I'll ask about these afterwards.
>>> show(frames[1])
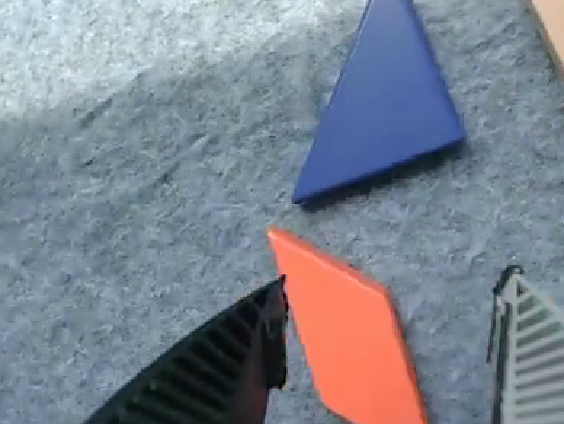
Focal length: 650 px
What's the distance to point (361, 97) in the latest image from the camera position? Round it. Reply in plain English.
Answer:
It's 6 inches away.
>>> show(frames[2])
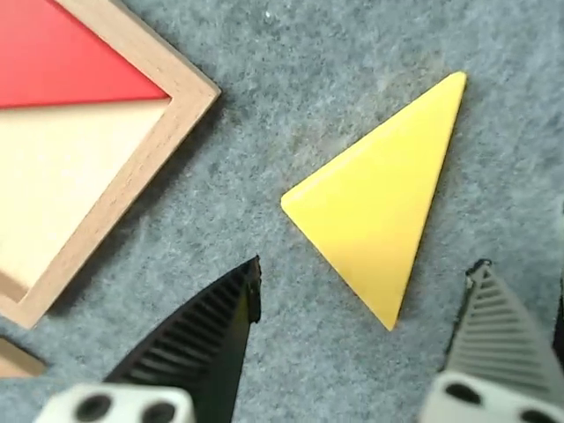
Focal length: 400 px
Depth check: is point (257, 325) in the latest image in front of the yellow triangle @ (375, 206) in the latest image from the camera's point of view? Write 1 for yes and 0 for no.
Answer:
0
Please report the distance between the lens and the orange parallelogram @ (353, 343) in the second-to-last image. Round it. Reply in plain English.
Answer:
Roughly 7 inches.
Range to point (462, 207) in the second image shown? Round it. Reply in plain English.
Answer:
5 inches, roughly.
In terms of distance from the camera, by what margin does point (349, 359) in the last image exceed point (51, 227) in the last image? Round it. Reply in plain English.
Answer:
1 inch more distance.
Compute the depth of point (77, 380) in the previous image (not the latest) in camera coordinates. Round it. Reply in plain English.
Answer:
Looks like 8 inches.
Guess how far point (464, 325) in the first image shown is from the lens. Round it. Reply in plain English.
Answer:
Roughly 7 inches.
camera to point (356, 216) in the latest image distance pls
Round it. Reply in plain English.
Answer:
The depth is 5 inches.
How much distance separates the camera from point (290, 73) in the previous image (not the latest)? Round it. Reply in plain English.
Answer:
Looks like 7 inches.
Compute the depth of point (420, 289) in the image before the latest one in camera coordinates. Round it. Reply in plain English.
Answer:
7 inches or so.
